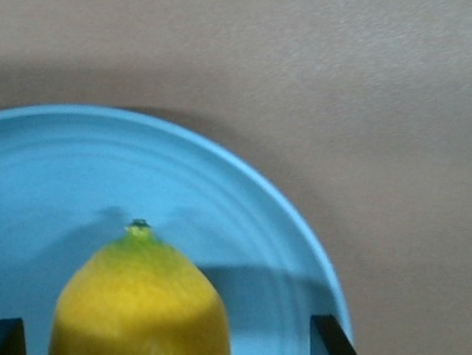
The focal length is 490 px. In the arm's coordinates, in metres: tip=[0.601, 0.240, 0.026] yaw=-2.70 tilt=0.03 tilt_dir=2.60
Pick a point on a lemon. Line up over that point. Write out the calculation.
Lemon: pixel (140, 344)
Spot straight below the gripper: (168, 322)
Gap right in the image ≈ -0.006 m
Gap up in the image ≈ 0.010 m, ignoring height (the point only appears below the landing spot because of the viewpoint)
Image right, in the arm's axes = (cos(yaw), sin(yaw)) = (cos(-2.70), sin(-2.70)) = (-0.904, -0.427)
Image up, in the arm's axes = (-sin(yaw), cos(yaw)) = (0.427, -0.904)
Move = gap right * image right + gap up * image up = -0.006 * (-0.904, -0.427) + 0.010 * (0.427, -0.904) = (0.010, -0.006) m
Target = tip + move = (0.601, 0.240) + (0.010, -0.006) = (0.611, 0.234) m
Distance to move = sqrt(0.010^2 + (-0.006)^2) = 0.012 m
Already lined up (within 0.02 m)? 0.012 < 0.02, so yes
